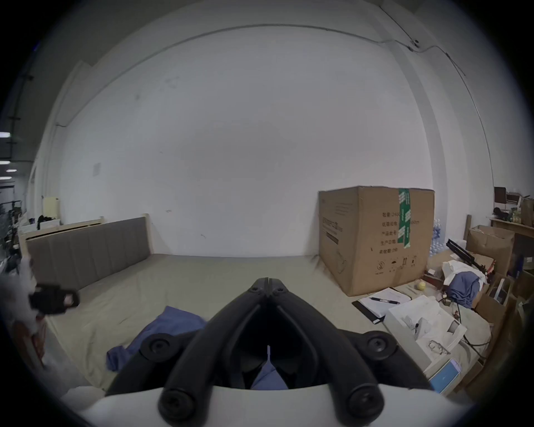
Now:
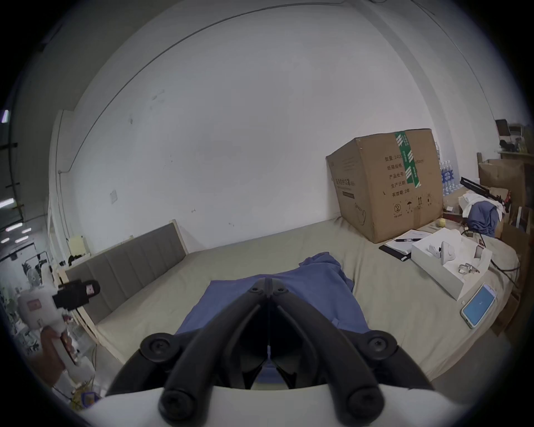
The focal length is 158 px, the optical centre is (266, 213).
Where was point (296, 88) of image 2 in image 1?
[308, 113]
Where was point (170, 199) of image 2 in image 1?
[149, 191]
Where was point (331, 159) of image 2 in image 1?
[324, 196]
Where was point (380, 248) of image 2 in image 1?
[353, 303]
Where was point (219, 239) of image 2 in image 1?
[188, 247]
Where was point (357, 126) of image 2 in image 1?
[357, 167]
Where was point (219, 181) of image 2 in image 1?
[203, 187]
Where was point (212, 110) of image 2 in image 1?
[217, 111]
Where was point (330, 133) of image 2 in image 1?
[329, 169]
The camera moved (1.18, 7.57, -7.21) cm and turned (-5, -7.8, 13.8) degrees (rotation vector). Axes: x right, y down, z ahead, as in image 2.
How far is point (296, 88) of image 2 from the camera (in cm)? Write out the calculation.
In image 1: (308, 113)
Lens distortion: too large to triangulate
Depth ≈ 105.0 cm
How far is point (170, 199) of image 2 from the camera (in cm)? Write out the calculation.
In image 1: (149, 191)
Lens distortion: too large to triangulate
Depth ≈ 140.7 cm
